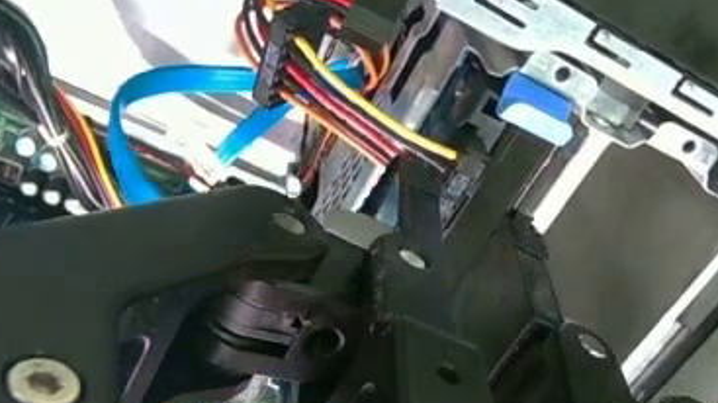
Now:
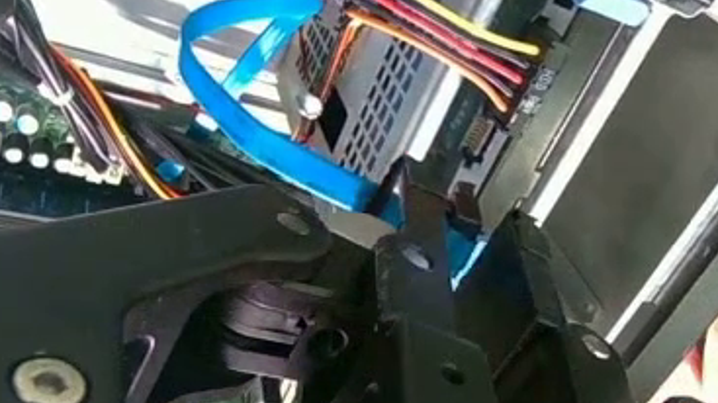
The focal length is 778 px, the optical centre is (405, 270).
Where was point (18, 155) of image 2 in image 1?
[33, 189]
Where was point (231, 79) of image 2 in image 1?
[226, 144]
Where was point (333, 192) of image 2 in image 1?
hidden
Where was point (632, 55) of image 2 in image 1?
[568, 178]
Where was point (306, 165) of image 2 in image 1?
hidden
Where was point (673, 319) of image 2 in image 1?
out of view
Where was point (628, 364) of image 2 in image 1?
out of view
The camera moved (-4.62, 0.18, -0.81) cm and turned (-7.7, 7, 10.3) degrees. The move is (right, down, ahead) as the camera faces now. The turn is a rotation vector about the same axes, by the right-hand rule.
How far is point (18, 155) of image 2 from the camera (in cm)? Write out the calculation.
In image 1: (33, 189)
Lens distortion: small
Without the rotation = (33, 189) rotated by (7.7, -7, -10.3) degrees = (-119, 156)
Shift in x = -119 - 18 = -137 px
Pixels from centre = -119 - 405 = -524 px
Depth = (focal length × move right - pixels from centre × move ahead) / shift = (778 × (-4.62) - (-524) × (-0.81)) / (-137) = (-3594.36 - 424.44) / (-137) = -4018.8 / (-137) = 29.3 cm
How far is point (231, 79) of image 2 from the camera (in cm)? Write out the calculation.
In image 1: (226, 144)
Lens distortion: small
Without the rotation = (226, 144) rotated by (7.7, -7, -10.3) degrees = (85, 73)
Shift in x = 85 - 231 = -146 px
Pixels from centre = 85 - 405 = -320 px
Depth = (focal length × move right - pixels from centre × move ahead) / shift = (778 × (-4.62) - (-320) × (-0.81)) / (-146) = (-3594.36 - 259.2) / (-146) = -3853.56 / (-146) = 26.4 cm
